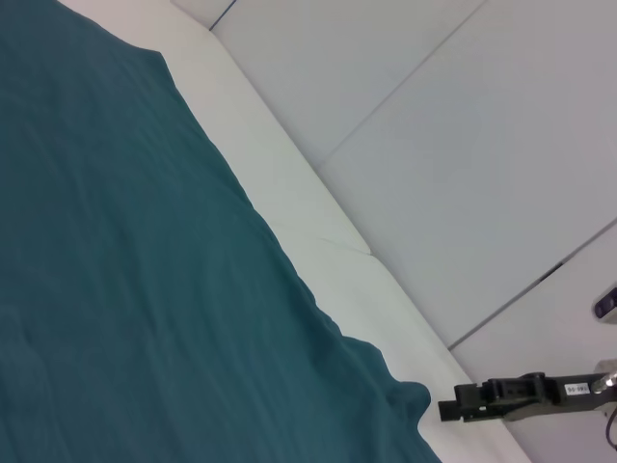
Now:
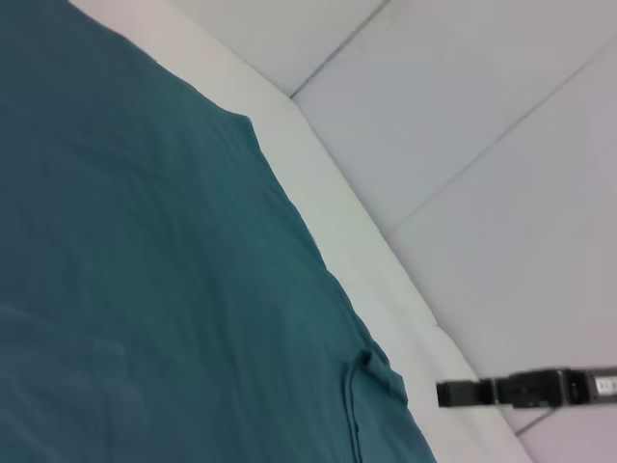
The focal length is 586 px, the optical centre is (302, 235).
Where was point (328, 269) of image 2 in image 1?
[253, 207]
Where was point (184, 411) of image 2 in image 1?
[93, 364]
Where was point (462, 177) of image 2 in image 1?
[387, 105]
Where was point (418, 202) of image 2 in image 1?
[346, 132]
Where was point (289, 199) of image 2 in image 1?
[210, 138]
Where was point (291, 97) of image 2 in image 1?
[211, 29]
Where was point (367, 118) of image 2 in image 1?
[290, 48]
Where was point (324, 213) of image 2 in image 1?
[249, 151]
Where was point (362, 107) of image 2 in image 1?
[285, 37]
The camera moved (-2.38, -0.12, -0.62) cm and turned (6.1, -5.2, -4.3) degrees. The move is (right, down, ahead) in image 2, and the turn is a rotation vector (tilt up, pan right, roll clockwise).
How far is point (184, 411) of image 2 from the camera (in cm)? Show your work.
In image 1: (93, 364)
Lens distortion: small
Without the rotation = (93, 364) rotated by (-6.1, 5.2, 4.3) degrees = (135, 412)
Parallax in x = 135 - 184 = -49 px
Pixels from centre = 135 - 302 = -167 px
Depth = (focal length * move right - pixels from centre * move ahead) / parallax = (586 * (-2.38) - (-167) * (-0.62)) / (-49) = (-1394.68 - 103.54) / (-49) = -1498.22 / (-49) = 30.6 cm
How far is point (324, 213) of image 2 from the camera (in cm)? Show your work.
In image 1: (249, 151)
Lens distortion: small
Without the rotation = (249, 151) rotated by (-6.1, 5.2, 4.3) degrees = (307, 212)
Parallax in x = 307 - 324 = -17 px
Pixels from centre = 307 - 302 = 5 px
Depth = (focal length * move right - pixels from centre * move ahead) / parallax = (586 * (-2.38) - 5 * (-0.62)) / (-17) = (-1394.68 - (-3.1)) / (-17) = -1391.58 / (-17) = 81.9 cm
